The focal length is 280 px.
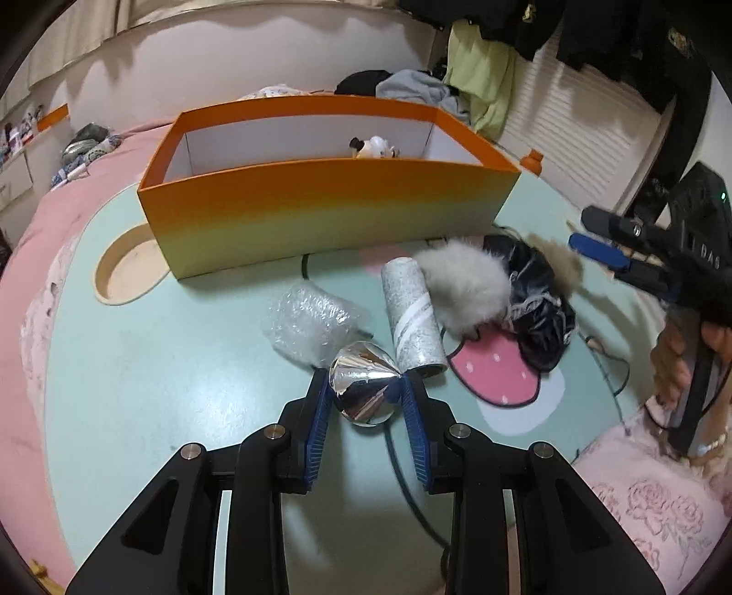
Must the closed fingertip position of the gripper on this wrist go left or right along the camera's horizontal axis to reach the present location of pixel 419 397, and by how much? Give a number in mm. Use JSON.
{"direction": "right", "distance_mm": 20}

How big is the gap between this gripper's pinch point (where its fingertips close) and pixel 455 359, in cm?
5.6

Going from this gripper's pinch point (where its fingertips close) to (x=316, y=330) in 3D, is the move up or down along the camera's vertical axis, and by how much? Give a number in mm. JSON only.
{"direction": "up", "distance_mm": 25}

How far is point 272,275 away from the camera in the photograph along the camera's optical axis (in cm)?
16.5

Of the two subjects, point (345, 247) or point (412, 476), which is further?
point (345, 247)

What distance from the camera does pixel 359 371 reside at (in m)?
0.111

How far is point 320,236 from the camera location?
0.556ft

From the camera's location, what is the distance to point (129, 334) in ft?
0.403

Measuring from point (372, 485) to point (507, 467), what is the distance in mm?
68

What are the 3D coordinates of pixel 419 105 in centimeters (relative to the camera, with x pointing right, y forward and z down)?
(5.4, 22.2, -19.8)

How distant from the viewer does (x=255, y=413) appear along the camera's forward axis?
11.8 centimetres

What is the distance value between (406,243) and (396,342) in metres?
0.092

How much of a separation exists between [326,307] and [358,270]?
63mm

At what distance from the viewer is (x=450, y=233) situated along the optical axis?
212mm

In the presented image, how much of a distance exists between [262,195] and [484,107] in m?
1.093

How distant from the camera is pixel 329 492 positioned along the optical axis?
0.103 meters

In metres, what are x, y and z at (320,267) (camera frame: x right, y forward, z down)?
(-0.028, 0.175, -0.025)

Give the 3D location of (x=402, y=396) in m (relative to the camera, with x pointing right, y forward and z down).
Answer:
(0.016, 0.113, 0.038)

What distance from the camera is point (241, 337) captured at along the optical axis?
139 mm

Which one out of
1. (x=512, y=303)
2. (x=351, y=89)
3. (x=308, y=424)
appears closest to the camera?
(x=308, y=424)

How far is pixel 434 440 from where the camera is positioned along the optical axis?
0.074m

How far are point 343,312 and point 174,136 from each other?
0.597ft

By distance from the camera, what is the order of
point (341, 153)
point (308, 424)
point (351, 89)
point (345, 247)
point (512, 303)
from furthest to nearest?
point (351, 89), point (341, 153), point (345, 247), point (512, 303), point (308, 424)

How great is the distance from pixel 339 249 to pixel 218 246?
79 mm

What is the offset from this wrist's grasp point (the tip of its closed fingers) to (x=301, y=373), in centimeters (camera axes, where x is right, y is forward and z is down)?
(-3.1, 0.3, -0.2)

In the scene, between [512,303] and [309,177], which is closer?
[309,177]

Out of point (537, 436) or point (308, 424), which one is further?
point (537, 436)
